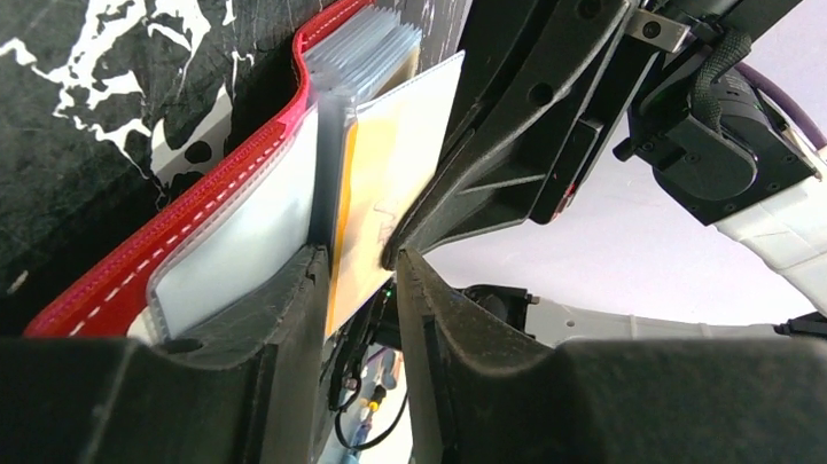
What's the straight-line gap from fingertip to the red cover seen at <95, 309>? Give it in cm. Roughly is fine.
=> About 9 centimetres.
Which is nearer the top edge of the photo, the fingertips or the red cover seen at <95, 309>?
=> The fingertips.
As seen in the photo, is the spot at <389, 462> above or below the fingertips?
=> Below.
